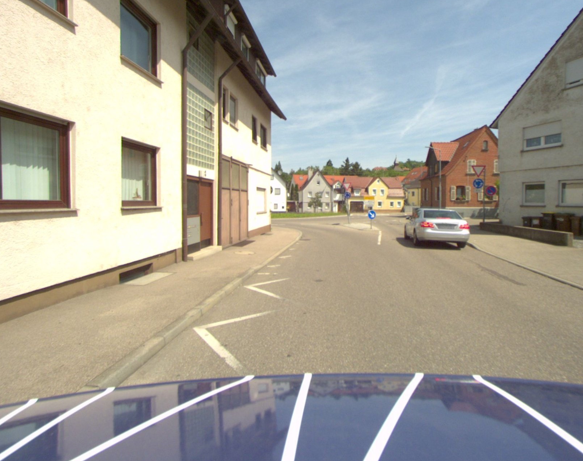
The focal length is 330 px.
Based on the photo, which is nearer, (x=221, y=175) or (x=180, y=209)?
(x=180, y=209)

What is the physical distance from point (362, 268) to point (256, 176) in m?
8.23

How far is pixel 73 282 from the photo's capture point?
17.1ft

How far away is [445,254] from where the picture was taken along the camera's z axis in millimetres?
12097

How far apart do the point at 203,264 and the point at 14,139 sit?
17.2 feet

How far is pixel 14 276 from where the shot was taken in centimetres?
432

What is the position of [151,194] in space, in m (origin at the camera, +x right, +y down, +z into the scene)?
(-3.06, -0.80, 7.36)

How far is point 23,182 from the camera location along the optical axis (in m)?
4.79

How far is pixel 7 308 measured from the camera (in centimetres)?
424

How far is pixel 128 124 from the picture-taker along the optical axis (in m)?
6.29

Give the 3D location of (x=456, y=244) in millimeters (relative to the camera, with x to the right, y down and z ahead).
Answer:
(5396, 437, 10495)

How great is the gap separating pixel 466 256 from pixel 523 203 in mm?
9476

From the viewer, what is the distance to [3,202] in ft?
14.9

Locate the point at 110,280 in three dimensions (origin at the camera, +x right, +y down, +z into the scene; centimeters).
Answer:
(-319, 87, 608)

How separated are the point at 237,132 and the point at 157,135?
558cm

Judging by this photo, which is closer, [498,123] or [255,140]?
[255,140]

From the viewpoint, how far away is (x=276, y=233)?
1911 cm

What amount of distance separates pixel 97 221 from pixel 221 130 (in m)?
6.21

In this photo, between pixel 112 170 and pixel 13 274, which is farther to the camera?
pixel 112 170

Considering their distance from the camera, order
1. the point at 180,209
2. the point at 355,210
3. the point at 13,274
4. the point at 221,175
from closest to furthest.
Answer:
the point at 13,274
the point at 180,209
the point at 221,175
the point at 355,210

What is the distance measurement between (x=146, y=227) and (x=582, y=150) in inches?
736

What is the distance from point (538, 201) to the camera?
1696 cm

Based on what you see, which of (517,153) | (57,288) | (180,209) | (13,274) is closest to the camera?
(13,274)
